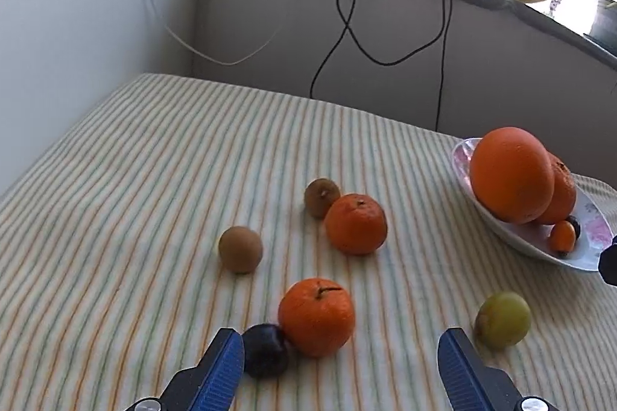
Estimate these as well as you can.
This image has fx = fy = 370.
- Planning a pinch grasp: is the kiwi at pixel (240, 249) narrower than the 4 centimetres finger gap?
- yes
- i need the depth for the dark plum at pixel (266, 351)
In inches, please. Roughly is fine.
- Around 6 inches.
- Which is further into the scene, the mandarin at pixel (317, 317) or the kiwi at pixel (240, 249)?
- It's the kiwi.
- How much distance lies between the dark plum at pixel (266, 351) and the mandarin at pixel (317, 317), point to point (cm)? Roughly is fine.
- Approximately 3 centimetres.
